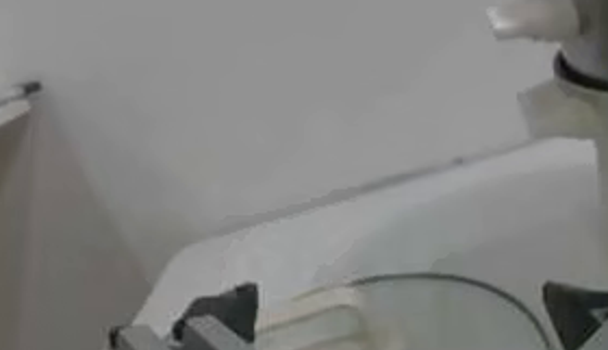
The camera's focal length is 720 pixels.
### What's the distance from my viewpoint to the spot at column 554, row 275, in millimetres? Answer in JSON.
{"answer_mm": 499}

### Find the distance between the spot at column 411, row 92 and the camera. Measure in millimetres. Answer in JSON.
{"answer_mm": 746}

### Which of the two, the spot at column 70, row 218 or the spot at column 331, row 16, is further from the camera? Answer in JSON.
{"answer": "spot at column 70, row 218"}

### The spot at column 261, row 92 — depth, in millimetres? Answer in JSON.
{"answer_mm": 768}

### Depth reading at the spot at column 172, row 218, in millimetres? Answer in JSON.
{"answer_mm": 834}

### Say the depth of the spot at column 166, row 207. Measure in millimetres. Answer in JSON.
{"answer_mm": 831}

